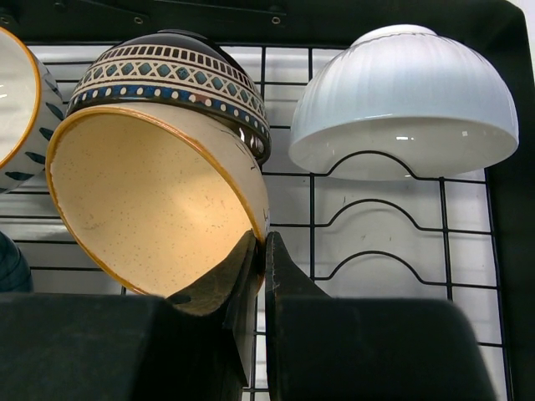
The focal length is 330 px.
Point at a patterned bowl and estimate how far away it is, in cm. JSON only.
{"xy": [170, 67], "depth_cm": 14.8}
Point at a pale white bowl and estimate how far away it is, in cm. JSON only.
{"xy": [411, 95], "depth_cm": 13.1}
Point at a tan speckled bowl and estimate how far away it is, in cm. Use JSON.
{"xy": [156, 192], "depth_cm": 18.1}
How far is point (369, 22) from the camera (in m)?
0.23
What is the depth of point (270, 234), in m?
0.14
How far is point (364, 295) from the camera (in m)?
0.23
